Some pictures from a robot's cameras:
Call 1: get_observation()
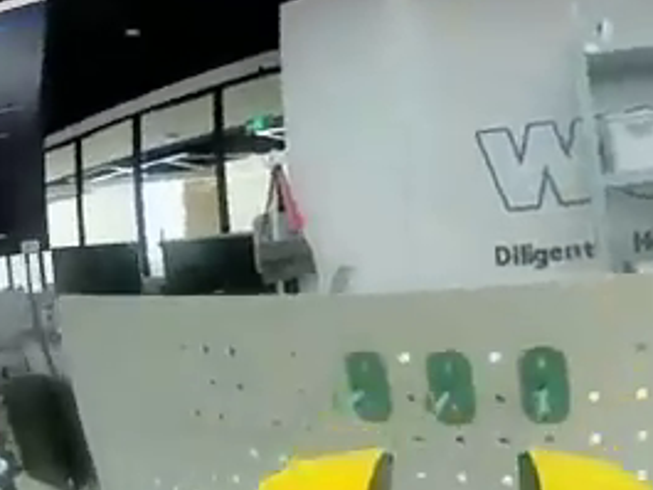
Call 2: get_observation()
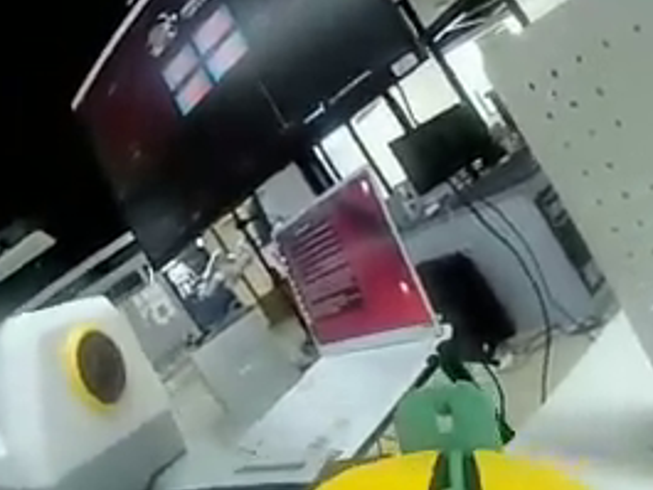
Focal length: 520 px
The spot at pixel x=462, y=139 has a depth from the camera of three hundred three centimetres.
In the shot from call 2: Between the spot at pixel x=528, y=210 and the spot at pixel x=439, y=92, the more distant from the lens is the spot at pixel x=439, y=92.
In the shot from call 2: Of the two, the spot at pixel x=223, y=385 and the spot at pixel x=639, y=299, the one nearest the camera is the spot at pixel x=639, y=299.
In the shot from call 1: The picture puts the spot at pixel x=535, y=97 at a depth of two hundred fifty-six centimetres.
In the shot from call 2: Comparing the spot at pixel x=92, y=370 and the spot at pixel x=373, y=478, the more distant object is the spot at pixel x=92, y=370.
